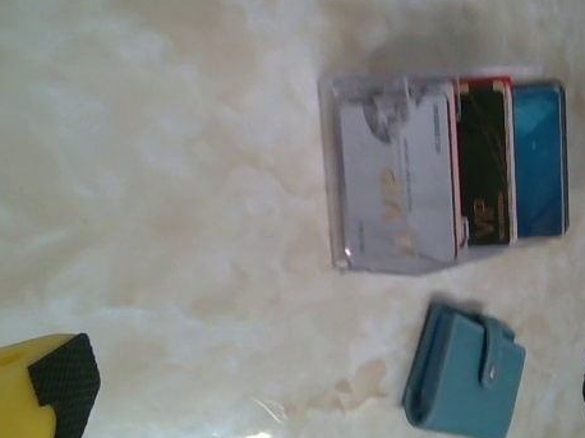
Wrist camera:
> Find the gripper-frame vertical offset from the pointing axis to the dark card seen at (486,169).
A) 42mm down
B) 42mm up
A
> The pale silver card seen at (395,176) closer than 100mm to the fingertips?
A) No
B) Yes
A
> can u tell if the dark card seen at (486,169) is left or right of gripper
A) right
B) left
A
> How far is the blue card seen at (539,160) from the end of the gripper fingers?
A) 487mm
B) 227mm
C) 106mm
B
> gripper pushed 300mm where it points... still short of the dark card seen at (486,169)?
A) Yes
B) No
B
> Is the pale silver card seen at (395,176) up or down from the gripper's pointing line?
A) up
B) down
B
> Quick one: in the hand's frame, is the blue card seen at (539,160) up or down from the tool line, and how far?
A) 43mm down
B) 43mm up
A
